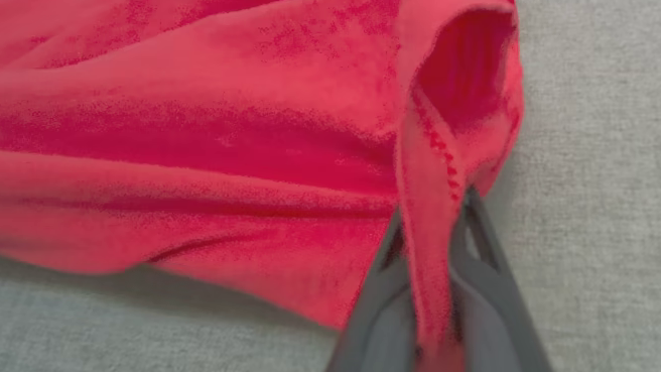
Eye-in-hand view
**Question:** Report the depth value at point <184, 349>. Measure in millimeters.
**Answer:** About 154 millimeters

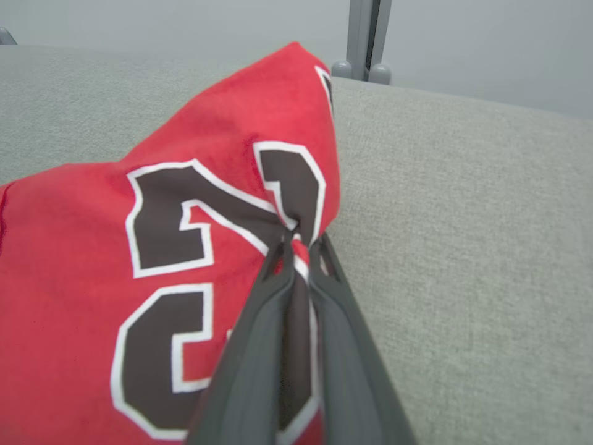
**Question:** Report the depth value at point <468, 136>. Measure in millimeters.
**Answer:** About 226 millimeters

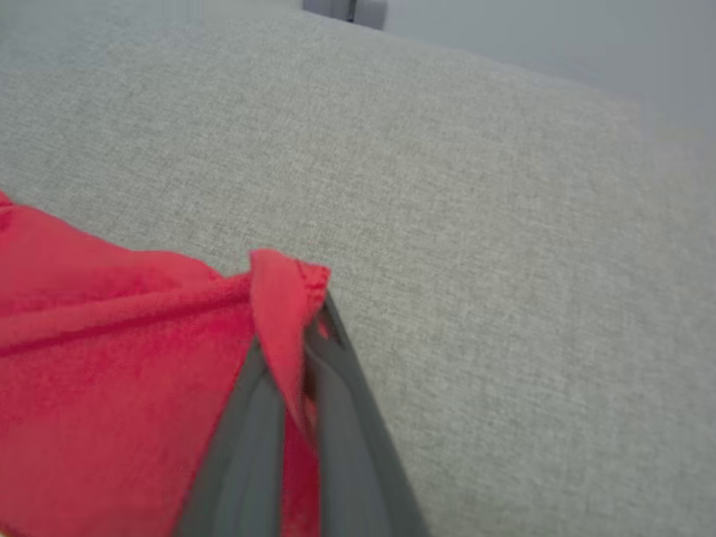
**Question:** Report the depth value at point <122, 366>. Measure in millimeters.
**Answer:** About 104 millimeters

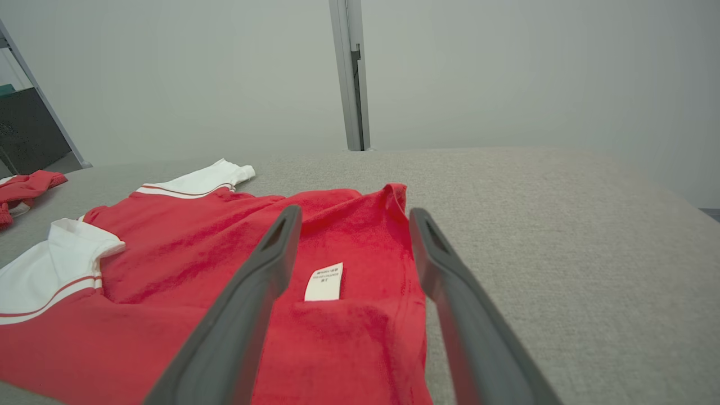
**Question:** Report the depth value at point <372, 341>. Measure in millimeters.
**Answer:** About 157 millimeters

